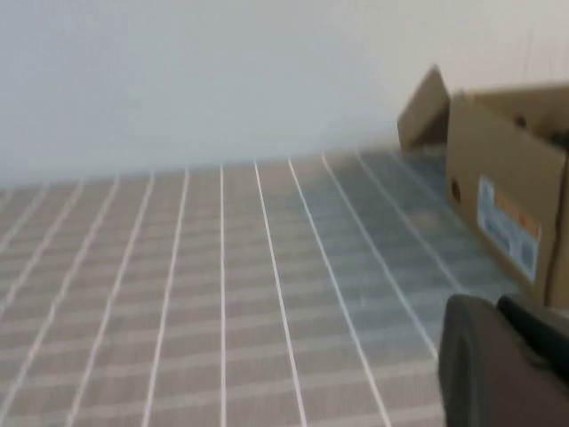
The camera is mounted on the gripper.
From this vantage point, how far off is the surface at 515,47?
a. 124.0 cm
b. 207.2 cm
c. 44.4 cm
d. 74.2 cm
d
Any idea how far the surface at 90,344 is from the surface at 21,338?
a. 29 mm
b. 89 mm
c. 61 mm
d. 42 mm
c
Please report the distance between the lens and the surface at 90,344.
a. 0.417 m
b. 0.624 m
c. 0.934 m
a
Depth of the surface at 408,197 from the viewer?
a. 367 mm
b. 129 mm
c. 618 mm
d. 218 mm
c
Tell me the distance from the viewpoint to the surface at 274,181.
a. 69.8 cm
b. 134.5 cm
a
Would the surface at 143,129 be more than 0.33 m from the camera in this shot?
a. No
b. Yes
b
